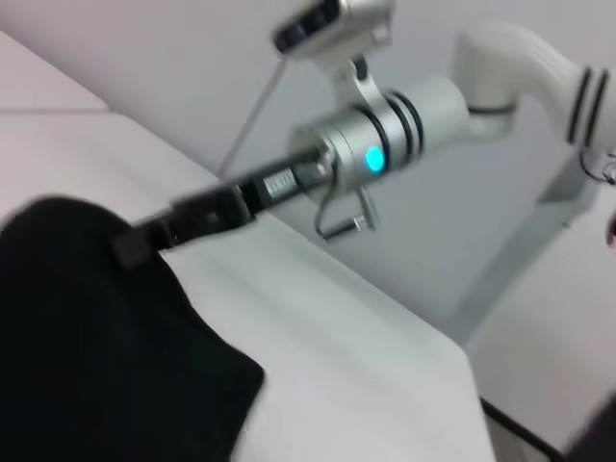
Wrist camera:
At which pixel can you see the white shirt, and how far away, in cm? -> The camera can't see the white shirt from here.
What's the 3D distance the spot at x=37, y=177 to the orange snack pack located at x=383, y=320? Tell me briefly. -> I don't see the orange snack pack anywhere in the frame.
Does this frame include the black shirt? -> yes
